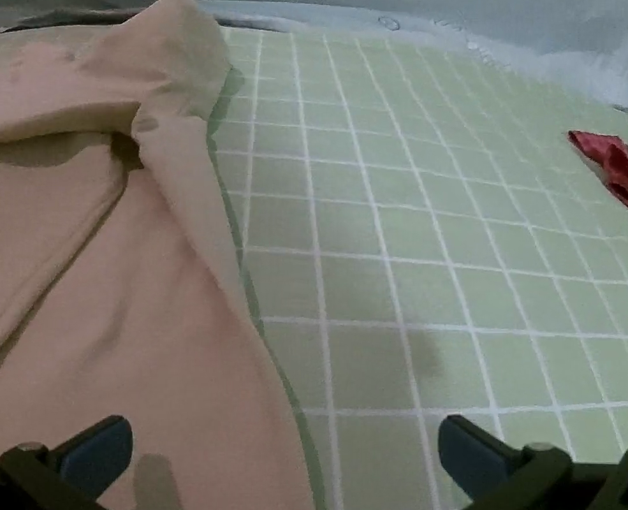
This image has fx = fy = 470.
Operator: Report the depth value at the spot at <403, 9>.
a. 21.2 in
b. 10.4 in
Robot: a
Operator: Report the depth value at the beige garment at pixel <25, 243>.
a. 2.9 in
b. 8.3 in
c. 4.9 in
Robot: b
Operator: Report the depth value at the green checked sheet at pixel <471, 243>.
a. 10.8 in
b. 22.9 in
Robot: a
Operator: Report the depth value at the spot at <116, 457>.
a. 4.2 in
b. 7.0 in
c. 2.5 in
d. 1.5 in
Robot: a
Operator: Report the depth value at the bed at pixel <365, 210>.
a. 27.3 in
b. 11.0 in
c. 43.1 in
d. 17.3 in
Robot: b
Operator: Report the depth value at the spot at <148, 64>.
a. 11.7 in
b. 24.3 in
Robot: a
